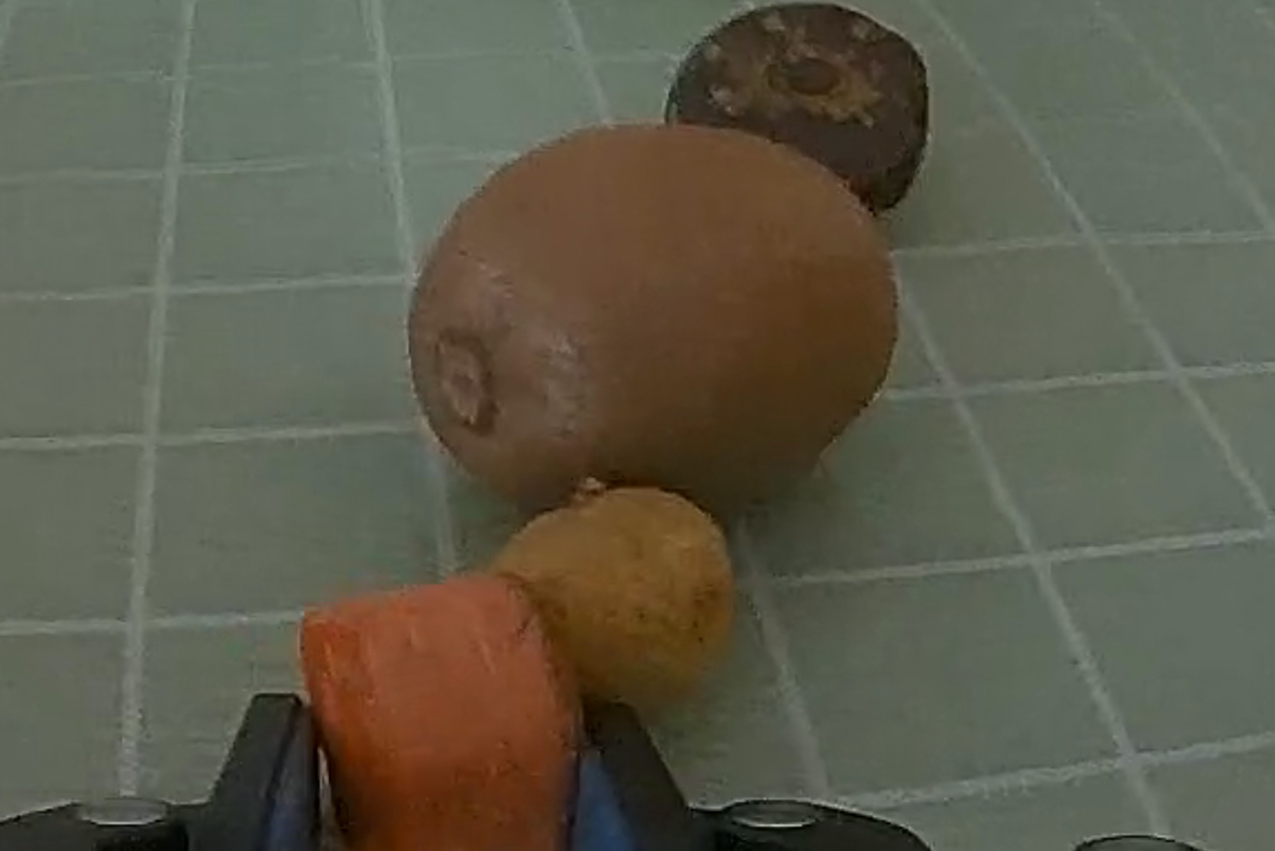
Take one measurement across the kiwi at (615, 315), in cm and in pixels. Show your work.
Real span ≈ 5.7 cm
Opposite edges: (409, 315), (896, 315)
Span in the image = 896 - 409 = 487 px
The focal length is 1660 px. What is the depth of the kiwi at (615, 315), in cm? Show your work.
Depth = focal length * real span / span in the image = 1660 * 5.7 / 487 = 19.4 cm
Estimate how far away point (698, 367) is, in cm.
17.9
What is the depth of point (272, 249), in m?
0.253
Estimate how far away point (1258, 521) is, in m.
0.201
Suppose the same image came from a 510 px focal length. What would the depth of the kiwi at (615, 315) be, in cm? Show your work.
Depth = focal length * real span / span in the image = 510 * 5.7 / 487 = 6.0 cm
